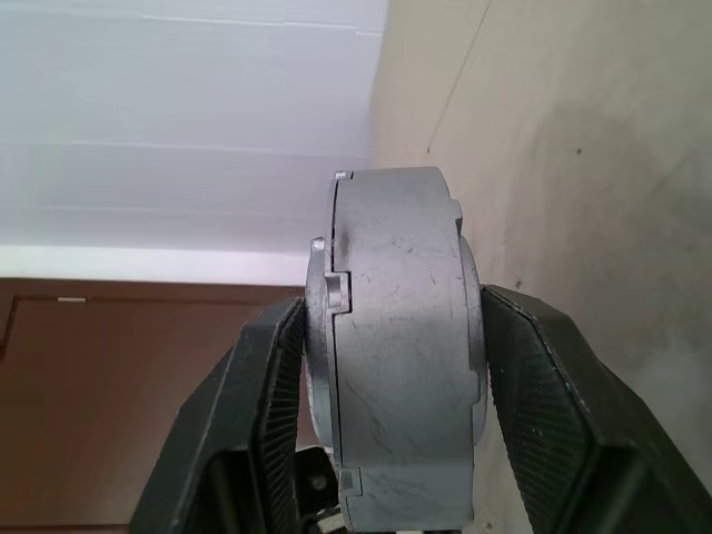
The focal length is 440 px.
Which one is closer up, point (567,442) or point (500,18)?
Between point (567,442) and point (500,18), the one that comes first in depth is point (567,442).
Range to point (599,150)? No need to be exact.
From the lens, point (599,150) is about 5 in away.
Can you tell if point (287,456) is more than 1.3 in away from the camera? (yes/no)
Yes.
